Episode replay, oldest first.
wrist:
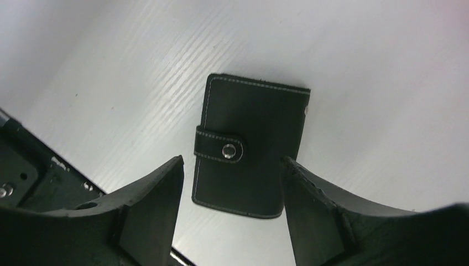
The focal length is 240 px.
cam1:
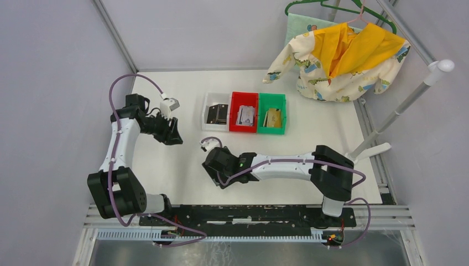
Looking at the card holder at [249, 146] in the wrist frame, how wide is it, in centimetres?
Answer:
My estimate is 7.7 centimetres.
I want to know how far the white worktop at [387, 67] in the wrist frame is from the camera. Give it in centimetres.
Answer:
Maybe 17.9 centimetres.
